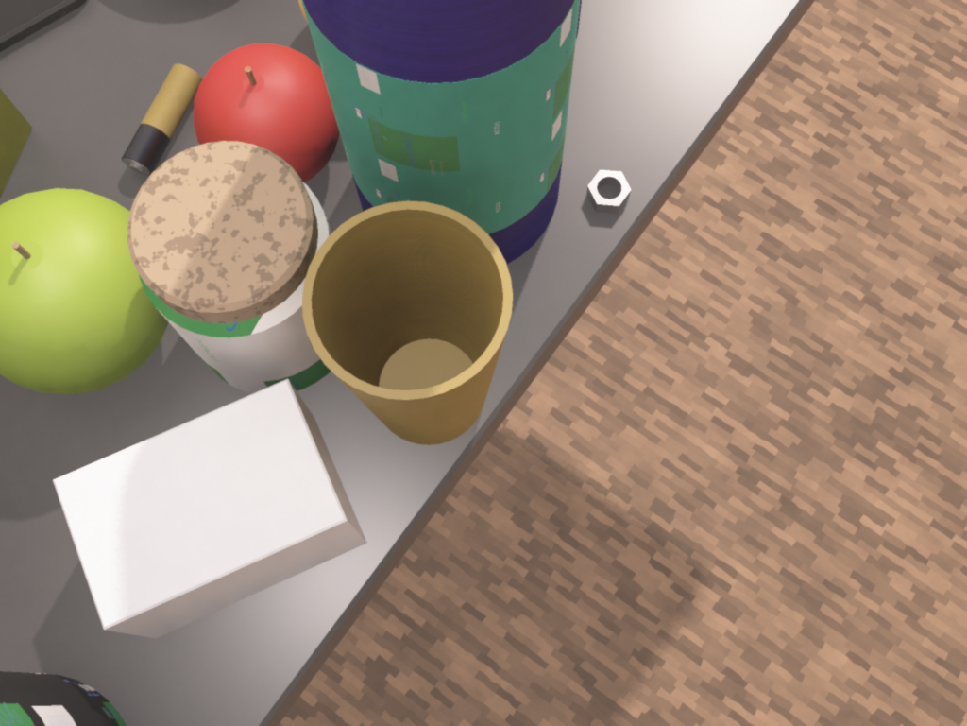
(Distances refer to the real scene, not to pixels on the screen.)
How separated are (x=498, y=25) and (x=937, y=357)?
110.8 cm

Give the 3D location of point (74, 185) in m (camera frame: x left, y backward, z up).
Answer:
(0.181, -0.487, 0.078)

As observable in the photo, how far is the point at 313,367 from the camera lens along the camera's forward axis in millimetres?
437

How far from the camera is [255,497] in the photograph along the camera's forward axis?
38.5cm

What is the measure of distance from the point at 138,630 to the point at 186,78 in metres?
0.24

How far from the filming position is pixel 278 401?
395 millimetres

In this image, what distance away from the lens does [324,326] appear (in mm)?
367

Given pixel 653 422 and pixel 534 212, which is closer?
pixel 534 212

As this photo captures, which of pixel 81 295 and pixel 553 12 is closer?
pixel 553 12

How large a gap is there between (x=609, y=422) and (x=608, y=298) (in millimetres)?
150

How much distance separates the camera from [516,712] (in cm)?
117.2

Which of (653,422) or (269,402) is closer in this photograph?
(269,402)

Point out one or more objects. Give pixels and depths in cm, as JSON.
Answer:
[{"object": "jar", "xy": [231, 260], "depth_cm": 36.6}, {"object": "cup", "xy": [411, 316], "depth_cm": 43.7}]

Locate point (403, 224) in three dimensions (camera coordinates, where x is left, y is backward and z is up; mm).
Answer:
(27, -370, 46)

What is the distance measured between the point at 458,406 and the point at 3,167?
0.25 m

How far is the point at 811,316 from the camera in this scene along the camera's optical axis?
1294mm

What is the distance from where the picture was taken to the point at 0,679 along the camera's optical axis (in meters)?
0.35

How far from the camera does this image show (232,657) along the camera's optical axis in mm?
428
